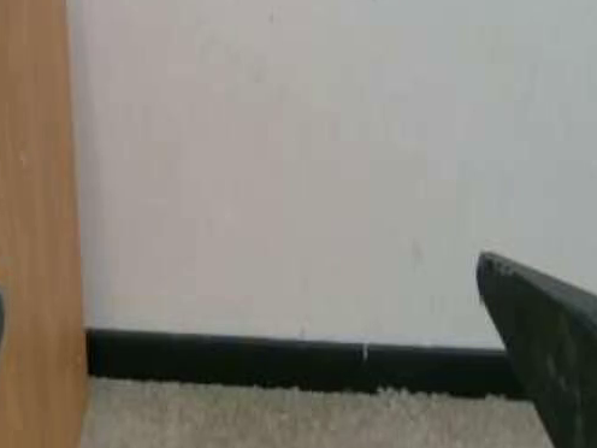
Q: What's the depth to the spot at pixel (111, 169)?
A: approximately 0.668m
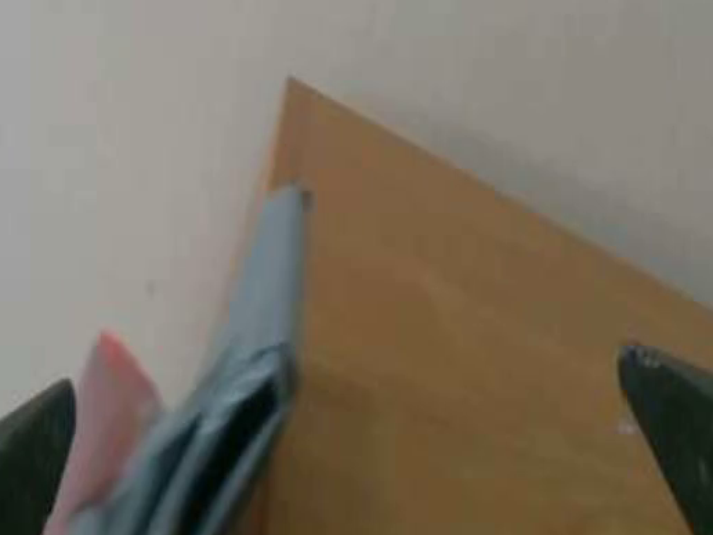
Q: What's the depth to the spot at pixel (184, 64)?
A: approximately 0.421m
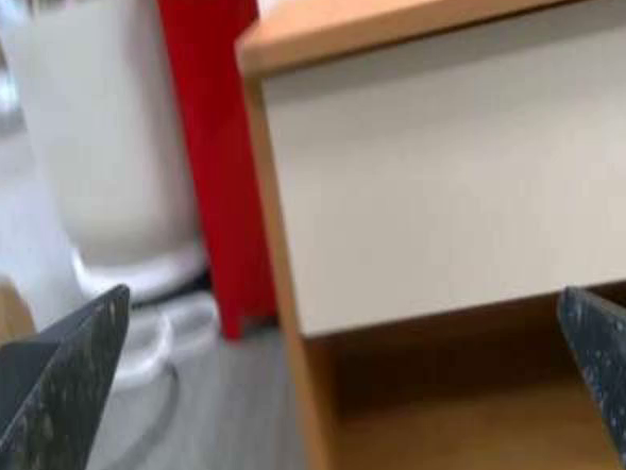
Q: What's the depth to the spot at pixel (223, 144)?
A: approximately 0.850m
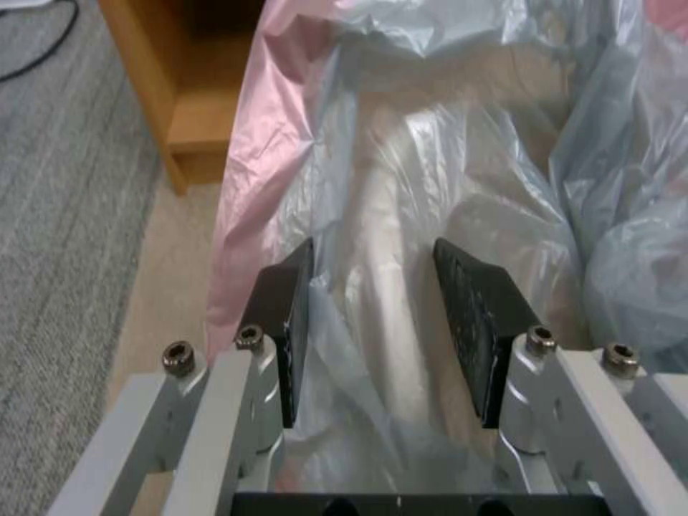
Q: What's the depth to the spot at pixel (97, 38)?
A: approximately 0.664m
